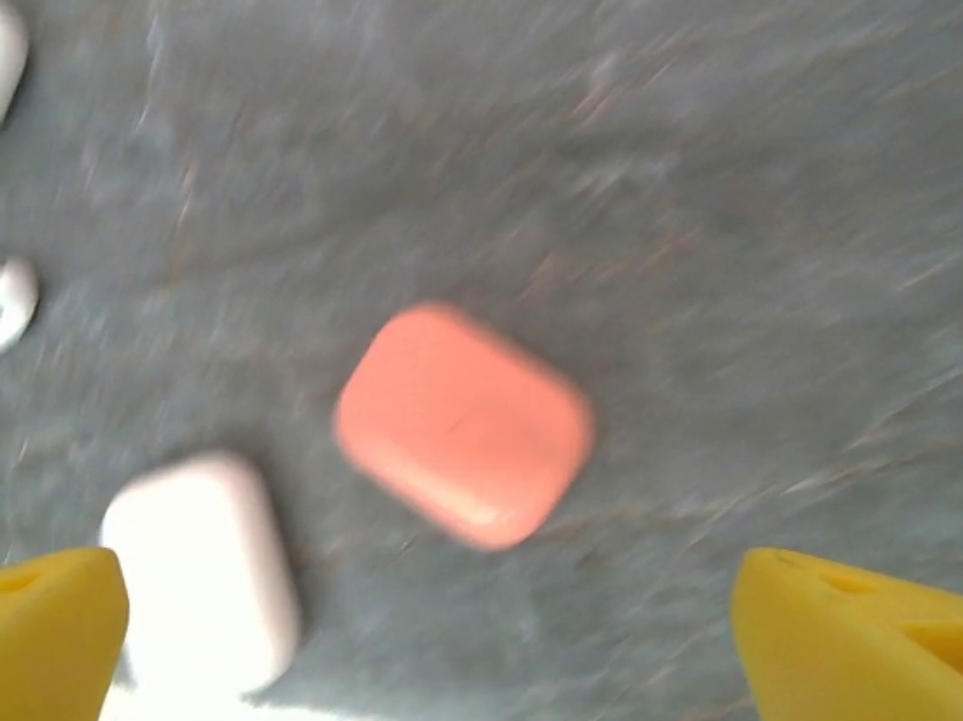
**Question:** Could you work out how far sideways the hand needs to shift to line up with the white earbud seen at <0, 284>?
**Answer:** That's 122 mm to the left.

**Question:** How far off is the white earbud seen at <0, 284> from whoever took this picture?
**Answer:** Approximately 194 mm.

